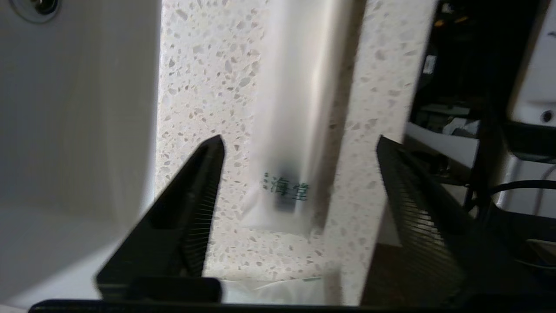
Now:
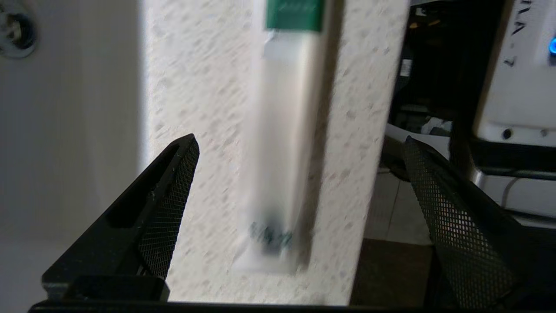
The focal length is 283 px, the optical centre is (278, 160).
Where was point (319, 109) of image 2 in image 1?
[345, 48]
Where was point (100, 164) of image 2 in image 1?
[114, 132]
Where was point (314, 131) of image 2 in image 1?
[339, 70]
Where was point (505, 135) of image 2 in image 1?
[545, 118]
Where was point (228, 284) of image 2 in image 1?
[235, 246]
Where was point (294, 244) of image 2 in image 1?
[310, 202]
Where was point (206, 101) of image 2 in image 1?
[223, 38]
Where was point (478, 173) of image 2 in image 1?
[511, 158]
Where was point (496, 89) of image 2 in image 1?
[537, 65]
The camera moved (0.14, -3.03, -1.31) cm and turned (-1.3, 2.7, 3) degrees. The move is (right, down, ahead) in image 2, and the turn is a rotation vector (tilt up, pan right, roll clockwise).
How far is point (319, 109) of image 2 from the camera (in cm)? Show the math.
In image 1: (345, 48)
Lens distortion: small
With the camera's turn undone = (345, 48) rotated by (1.3, -2.7, -3) degrees = (326, 39)
Disparity in y = 39 - 109 = -70 px
Pixels from centre = 39 - 160 = -121 px
Depth = (focal length · move down - pixels from centre · move ahead) / disparity = (283 · (-3.03) - (-121) · (-1.31)) / (-70) = (-857.49 - 158.51) / (-70) = -1016 / (-70) = 14.5 cm
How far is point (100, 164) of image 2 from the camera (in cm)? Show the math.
In image 1: (114, 132)
Lens distortion: small
With the camera's turn undone = (114, 132) rotated by (1.3, -2.7, -3) degrees = (94, 134)
Disparity in y = 134 - 164 = -30 px
Pixels from centre = 134 - 160 = -26 px
Depth = (focal length · move down - pixels from centre · move ahead) / disparity = (283 · (-3.03) - (-26) · (-1.31)) / (-30) = (-857.49 - 34.06) / (-30) = -891.55 / (-30) = 29.7 cm
